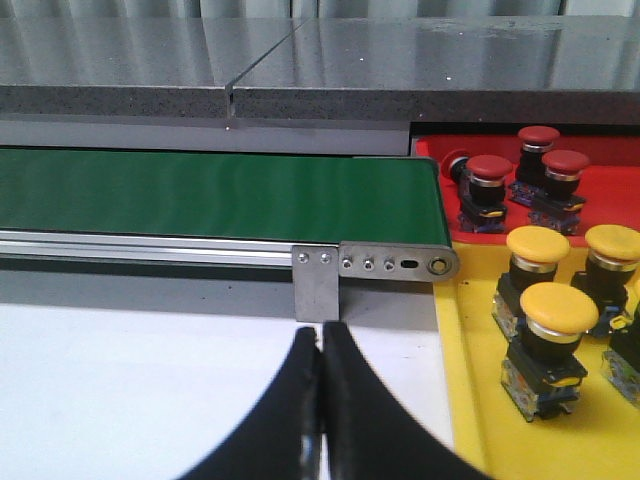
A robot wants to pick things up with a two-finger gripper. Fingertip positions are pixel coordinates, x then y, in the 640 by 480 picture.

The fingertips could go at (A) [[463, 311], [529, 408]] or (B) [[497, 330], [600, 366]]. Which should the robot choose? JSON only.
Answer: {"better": "B", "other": "slips"}

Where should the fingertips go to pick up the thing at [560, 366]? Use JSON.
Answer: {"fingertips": [[493, 327], [607, 365]]}

